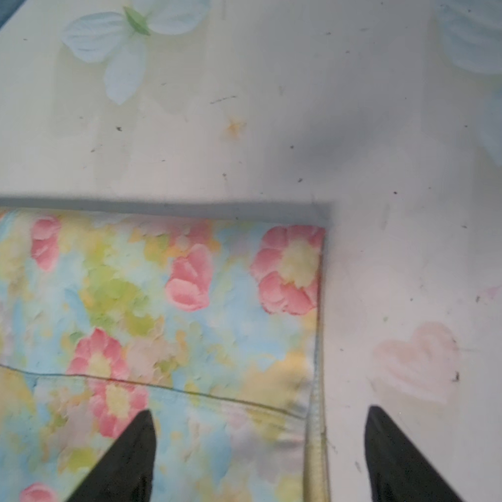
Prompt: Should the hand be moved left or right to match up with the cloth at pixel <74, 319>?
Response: left

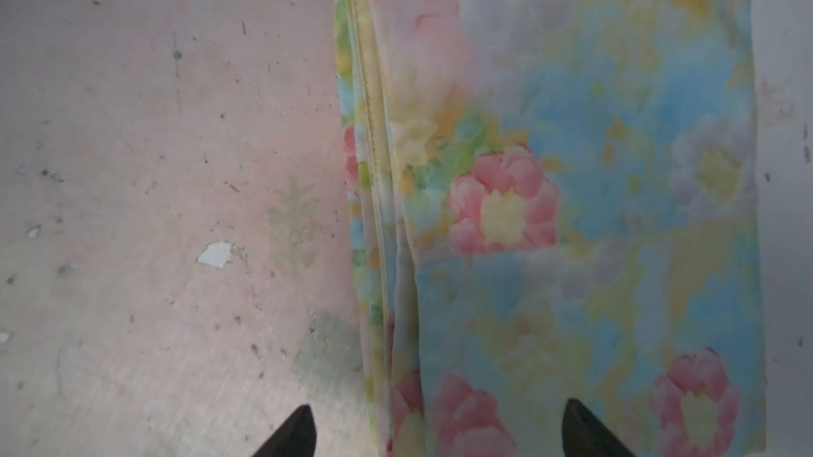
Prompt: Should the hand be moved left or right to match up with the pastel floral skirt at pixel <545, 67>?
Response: right

